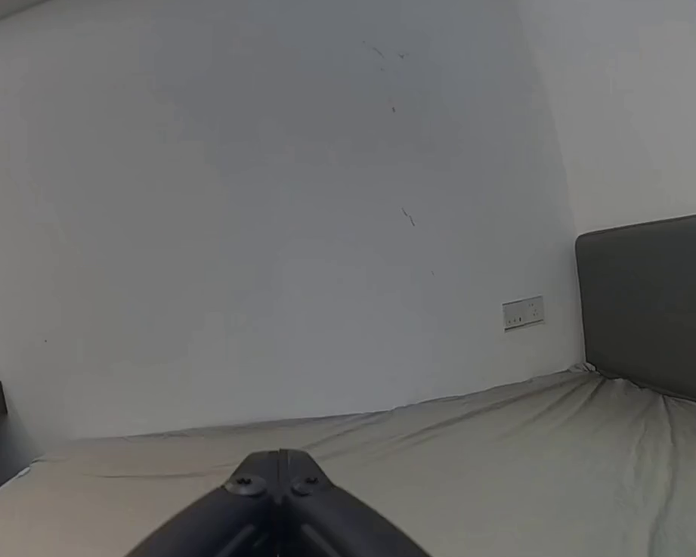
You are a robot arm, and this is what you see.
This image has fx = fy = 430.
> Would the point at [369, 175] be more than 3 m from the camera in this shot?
No.
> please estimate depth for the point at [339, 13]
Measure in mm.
It's about 1434 mm away.
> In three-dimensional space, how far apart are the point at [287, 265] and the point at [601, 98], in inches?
Approximately 48.5 in.
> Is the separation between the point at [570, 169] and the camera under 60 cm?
No.
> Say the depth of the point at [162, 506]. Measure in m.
The point at [162, 506] sits about 0.858 m away.
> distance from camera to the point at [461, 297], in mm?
Looks like 1485 mm.
